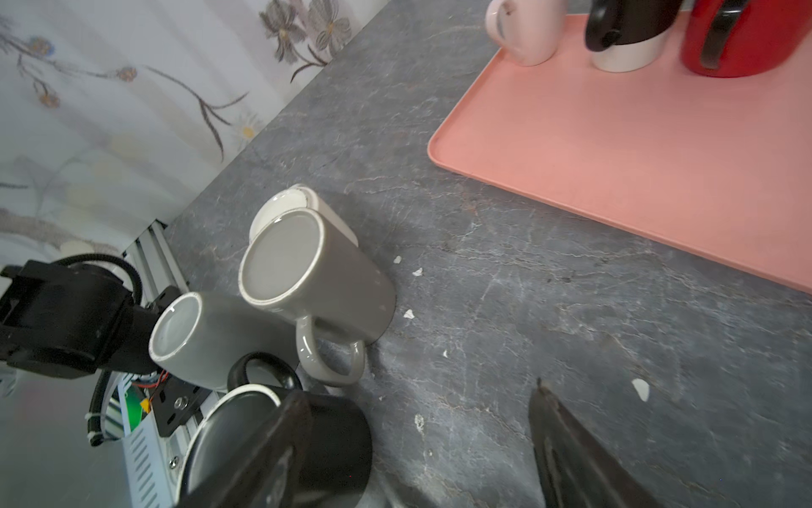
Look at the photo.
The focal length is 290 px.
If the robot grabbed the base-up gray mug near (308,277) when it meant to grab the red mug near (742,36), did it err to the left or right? left
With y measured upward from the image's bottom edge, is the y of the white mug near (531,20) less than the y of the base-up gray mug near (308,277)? no
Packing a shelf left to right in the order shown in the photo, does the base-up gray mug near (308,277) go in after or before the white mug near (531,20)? before
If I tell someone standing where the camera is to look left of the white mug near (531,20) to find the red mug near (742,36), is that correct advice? no
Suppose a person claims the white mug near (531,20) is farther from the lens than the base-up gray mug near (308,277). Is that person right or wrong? right
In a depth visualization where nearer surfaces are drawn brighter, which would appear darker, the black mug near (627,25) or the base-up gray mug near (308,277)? the black mug
